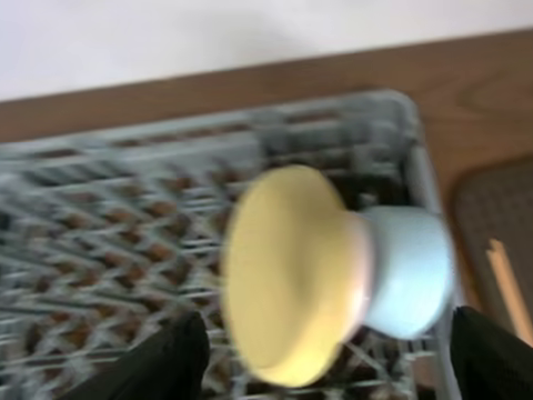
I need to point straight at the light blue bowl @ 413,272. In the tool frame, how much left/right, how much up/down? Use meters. 0.071 right, then 0.098 down
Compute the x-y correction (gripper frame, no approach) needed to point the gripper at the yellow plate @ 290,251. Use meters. 0.023 left, then 0.081 down
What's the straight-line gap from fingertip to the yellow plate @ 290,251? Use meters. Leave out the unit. 0.177
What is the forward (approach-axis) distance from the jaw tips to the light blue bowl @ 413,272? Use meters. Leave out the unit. 0.152
